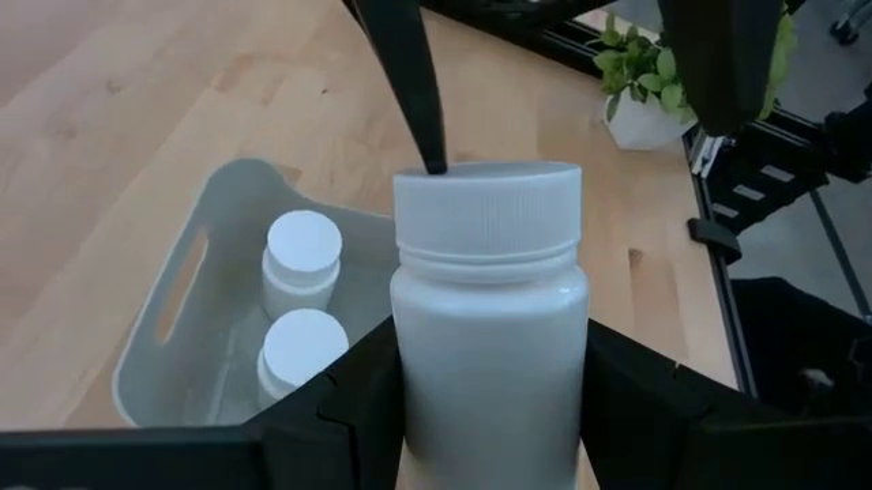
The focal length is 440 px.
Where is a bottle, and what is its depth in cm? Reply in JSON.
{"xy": [488, 283], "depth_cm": 7.5}
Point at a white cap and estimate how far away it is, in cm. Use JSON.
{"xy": [488, 213], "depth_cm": 7.3}
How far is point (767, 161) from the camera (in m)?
0.567
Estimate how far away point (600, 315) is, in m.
0.344
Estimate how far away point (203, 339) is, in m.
0.248
